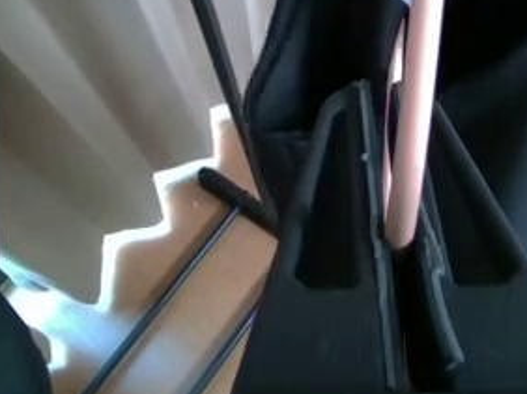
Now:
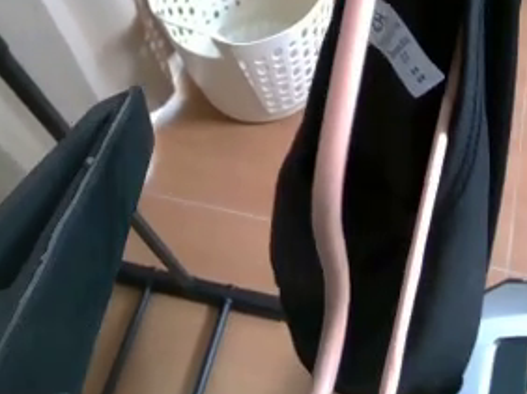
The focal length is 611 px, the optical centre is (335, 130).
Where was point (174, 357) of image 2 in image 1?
[240, 278]
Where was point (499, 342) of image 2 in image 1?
out of view
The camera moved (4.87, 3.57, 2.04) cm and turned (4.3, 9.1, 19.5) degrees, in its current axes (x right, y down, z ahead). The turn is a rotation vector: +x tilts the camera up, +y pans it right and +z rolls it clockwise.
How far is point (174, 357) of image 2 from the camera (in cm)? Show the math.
In image 1: (240, 278)
Lens distortion: small
Corrected for the turn = (240, 278) rotated by (-4.3, -9.1, -19.5) degrees = (203, 374)
Shift in x = 203 - 174 = 29 px
Pixels from centre = 203 - 335 = -132 px
Depth = (focal length * move right - pixels from centre * move ahead) / shift = (611 * 4.87 - (-132) * 2.04) / 29 = (2975.57 - (-269.28)) / 29 = 3244.85 / 29 = 111.9 cm
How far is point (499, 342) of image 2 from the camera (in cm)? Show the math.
In image 1: out of view, so can't triangulate
Estimated depth ~ 90.9 cm
